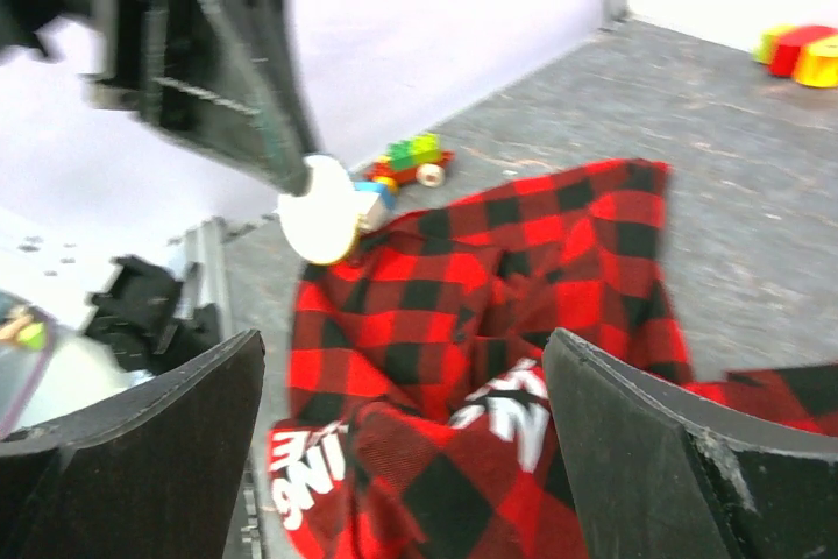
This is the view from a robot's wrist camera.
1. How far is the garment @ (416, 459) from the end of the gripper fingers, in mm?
My estimate: 77mm.
